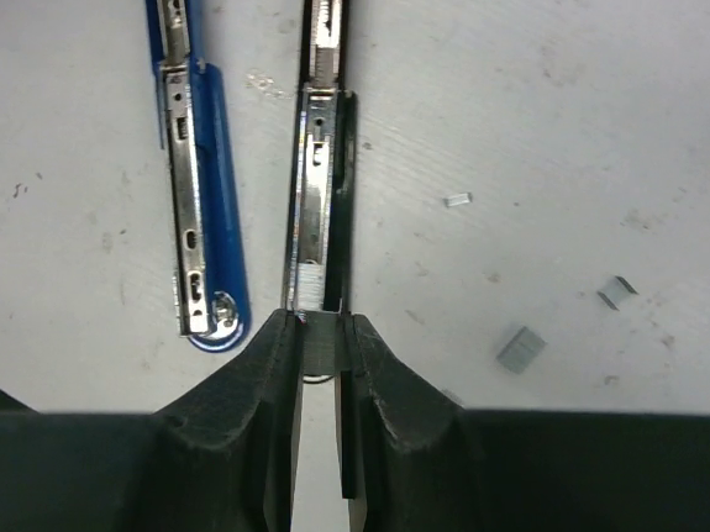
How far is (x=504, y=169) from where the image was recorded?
27.5cm

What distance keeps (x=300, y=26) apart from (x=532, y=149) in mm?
137

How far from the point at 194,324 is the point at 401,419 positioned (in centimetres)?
21.1

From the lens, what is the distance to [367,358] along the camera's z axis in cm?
10.6

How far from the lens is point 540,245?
27.6 centimetres

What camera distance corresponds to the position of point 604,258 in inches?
10.78

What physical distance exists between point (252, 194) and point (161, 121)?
0.059 meters

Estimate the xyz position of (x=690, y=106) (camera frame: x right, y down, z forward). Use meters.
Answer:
(0.165, -0.078, 0.267)

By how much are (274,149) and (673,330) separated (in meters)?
0.222

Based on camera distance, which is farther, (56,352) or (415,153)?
(56,352)

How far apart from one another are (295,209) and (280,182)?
33mm

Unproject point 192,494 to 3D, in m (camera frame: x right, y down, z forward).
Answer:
(-0.014, 0.020, 0.046)

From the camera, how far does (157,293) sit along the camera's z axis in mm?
292

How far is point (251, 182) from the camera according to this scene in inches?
11.22

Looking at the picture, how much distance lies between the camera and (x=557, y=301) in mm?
277

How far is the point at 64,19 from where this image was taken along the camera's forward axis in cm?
28.7

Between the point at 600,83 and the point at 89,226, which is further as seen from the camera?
the point at 89,226

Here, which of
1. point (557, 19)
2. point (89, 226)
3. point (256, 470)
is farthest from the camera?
point (89, 226)

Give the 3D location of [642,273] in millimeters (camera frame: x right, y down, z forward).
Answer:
(143, 3, 273)

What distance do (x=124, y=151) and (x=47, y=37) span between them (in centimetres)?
7.9

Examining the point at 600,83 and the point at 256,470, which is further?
the point at 600,83

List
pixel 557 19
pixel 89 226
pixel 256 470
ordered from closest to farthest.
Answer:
pixel 256 470, pixel 557 19, pixel 89 226

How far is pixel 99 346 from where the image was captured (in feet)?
0.971
